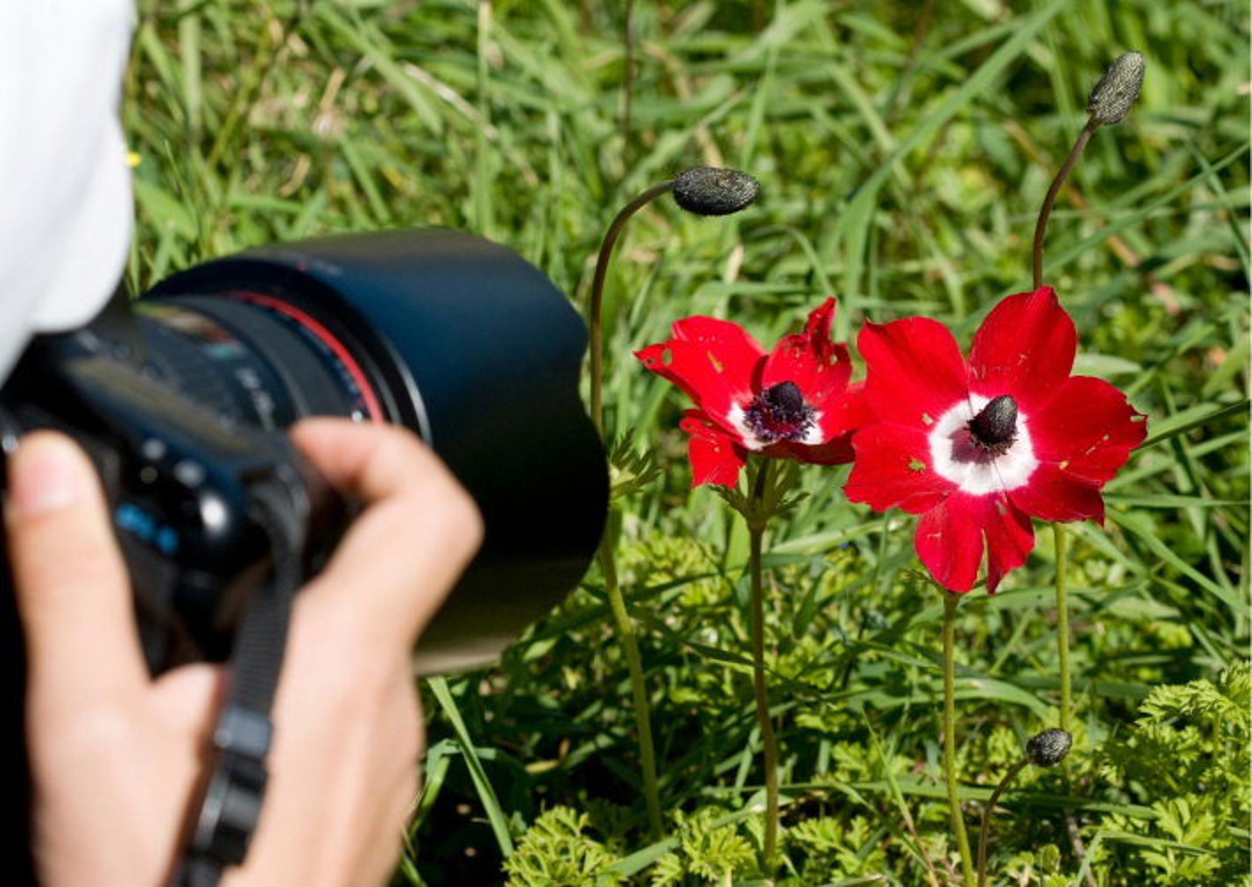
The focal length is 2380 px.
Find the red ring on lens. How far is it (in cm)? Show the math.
Location: (328, 344)
Edges: (237, 290), (385, 420)
Apparent size = sqrt((385 - 237)**2 + (420 - 290)**2) = 197 px
Real size ~ 4.1 cm
Distance from the camera = focal length * real size / apparent size = 2380 * 4.1 / 197 = 49.5 cm
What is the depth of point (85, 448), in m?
0.43
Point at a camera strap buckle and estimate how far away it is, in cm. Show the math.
Location: (233, 787)
Edges: (219, 863), (249, 711)
Apparent size = sqrt((249 - 219)**2 + (863 - 711)**2) = 155 px
Real size ~ 2.7 cm
Distance from the camera = focal length * real size / apparent size = 2380 * 2.7 / 155 = 41.5 cm
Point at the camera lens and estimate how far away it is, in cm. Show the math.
Location: (420, 378)
Edges: (230, 258), (600, 533)
Apparent size = sqrt((600 - 230)**2 + (533 - 258)**2) = 461 px
Real size ~ 9.6 cm
Distance from the camera = focal length * real size / apparent size = 2380 * 9.6 / 461 = 49.6 cm
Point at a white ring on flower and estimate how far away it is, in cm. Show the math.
Location: (974, 459)
Edges: (930, 431), (1028, 477)
Apparent size = sqrt((1028 - 930)**2 + (477 - 431)**2) = 108 px
Real size ~ 2.4 cm
Distance from the camera = focal length * real size / apparent size = 2380 * 2.4 / 108 = 52.9 cm
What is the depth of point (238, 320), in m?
0.49
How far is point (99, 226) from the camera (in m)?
0.44
